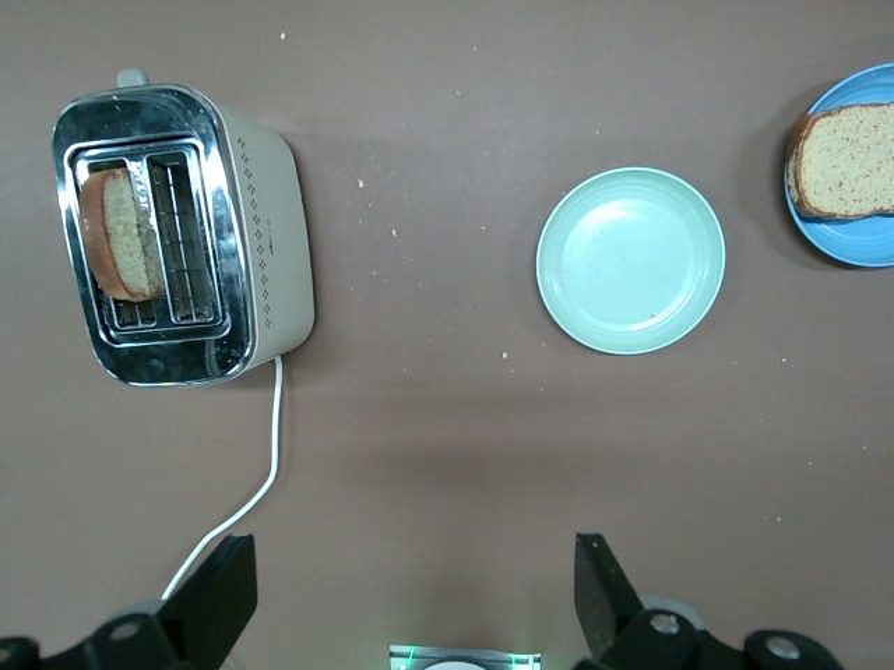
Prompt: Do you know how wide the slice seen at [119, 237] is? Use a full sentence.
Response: The physical width of the slice seen at [119, 237] comes out to 5.6cm.

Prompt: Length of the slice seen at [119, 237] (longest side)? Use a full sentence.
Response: Physically, the slice seen at [119, 237] is about 10.0cm in length.

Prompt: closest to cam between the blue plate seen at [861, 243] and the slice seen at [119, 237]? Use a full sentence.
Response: Of the blue plate seen at [861, 243] and the slice seen at [119, 237], the lower depth value goes to the slice.

